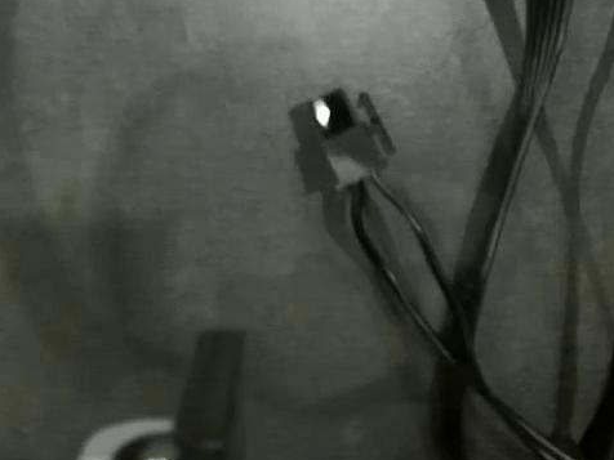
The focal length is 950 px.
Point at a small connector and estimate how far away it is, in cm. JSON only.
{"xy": [343, 153], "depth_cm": 22.2}
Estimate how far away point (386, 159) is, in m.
0.225
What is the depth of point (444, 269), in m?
0.237
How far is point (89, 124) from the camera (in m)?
0.210
